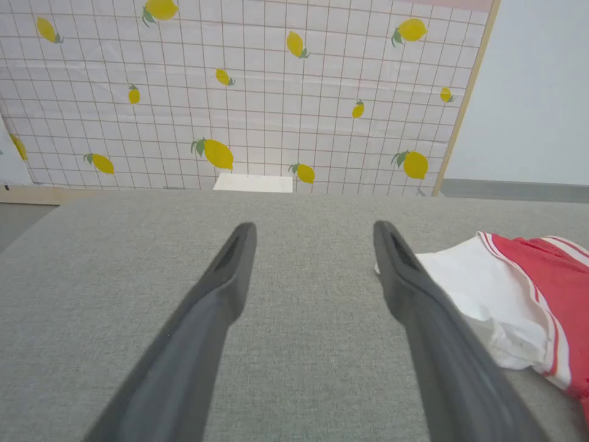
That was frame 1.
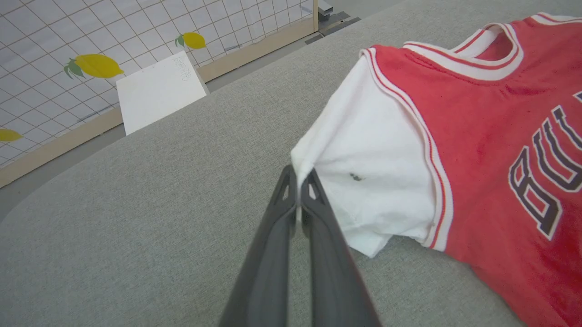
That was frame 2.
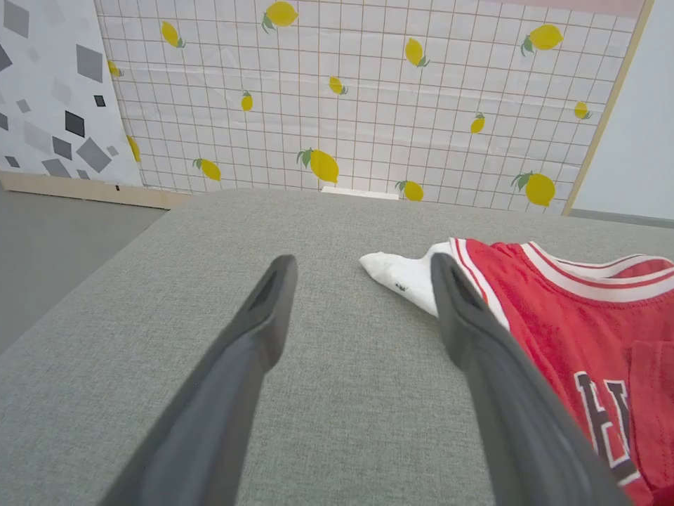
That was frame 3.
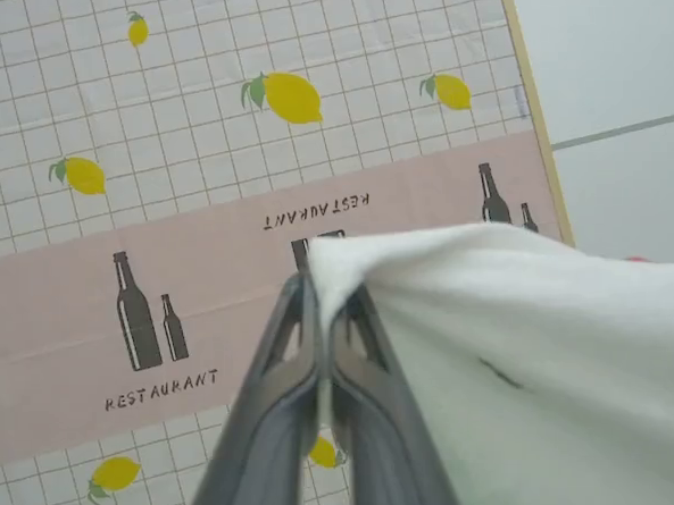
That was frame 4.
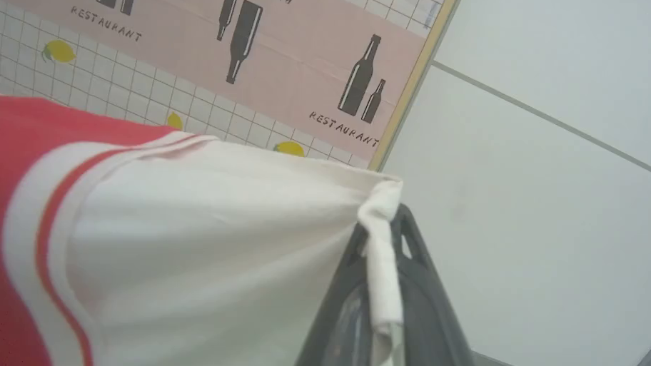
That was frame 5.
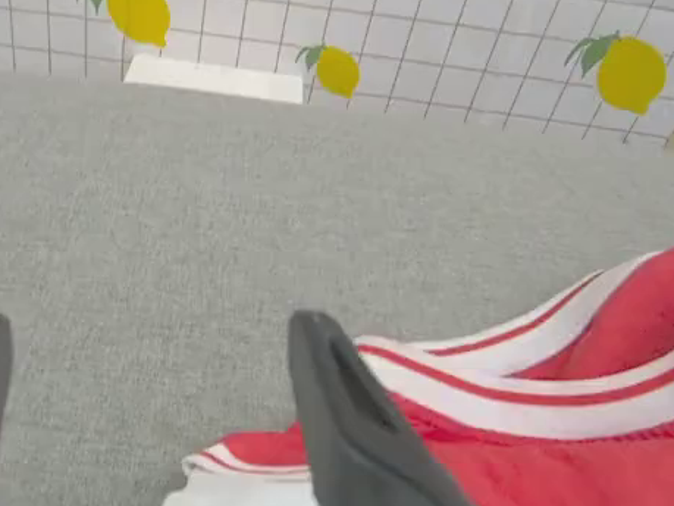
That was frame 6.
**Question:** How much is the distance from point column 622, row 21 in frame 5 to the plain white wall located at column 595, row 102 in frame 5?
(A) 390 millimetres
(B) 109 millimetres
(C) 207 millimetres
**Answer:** C

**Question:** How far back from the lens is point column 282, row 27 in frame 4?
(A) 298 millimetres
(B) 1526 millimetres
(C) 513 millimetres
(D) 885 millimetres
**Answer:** D

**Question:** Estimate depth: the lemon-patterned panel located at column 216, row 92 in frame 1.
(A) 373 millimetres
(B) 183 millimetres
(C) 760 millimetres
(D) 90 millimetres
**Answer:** C

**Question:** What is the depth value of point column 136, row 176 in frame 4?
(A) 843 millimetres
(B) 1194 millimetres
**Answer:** A

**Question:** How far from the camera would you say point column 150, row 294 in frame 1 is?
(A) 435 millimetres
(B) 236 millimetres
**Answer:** B

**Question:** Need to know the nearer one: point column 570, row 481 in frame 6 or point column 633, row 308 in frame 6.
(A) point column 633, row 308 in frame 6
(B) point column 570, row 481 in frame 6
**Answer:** B

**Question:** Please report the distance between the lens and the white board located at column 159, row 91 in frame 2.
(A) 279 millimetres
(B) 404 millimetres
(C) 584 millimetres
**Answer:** C

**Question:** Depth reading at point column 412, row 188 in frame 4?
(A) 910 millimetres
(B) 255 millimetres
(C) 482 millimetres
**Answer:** A

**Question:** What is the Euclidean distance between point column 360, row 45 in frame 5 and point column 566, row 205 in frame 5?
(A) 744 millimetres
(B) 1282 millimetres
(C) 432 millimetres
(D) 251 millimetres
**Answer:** A

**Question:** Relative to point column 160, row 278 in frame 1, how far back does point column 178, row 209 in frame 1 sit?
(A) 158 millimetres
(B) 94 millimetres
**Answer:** B

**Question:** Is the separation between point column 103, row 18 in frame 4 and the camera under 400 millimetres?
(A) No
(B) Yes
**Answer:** A

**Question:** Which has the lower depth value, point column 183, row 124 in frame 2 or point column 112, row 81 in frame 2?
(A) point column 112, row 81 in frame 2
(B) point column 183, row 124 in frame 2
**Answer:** B

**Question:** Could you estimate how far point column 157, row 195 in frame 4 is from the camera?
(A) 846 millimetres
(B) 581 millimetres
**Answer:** A

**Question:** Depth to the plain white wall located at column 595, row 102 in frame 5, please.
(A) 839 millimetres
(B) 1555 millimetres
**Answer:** A

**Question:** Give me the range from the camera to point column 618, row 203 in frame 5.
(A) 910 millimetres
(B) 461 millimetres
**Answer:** A

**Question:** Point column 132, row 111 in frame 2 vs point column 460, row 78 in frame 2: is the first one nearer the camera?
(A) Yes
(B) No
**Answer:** B

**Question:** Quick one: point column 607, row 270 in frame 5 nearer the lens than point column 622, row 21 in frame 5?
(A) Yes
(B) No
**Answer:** B

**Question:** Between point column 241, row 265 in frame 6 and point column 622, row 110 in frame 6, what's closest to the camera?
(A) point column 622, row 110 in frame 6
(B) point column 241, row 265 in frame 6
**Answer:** B

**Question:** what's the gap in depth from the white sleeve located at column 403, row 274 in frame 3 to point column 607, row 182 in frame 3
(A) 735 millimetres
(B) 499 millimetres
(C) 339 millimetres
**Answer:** A

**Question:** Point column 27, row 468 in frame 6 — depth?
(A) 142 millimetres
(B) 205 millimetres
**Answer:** B

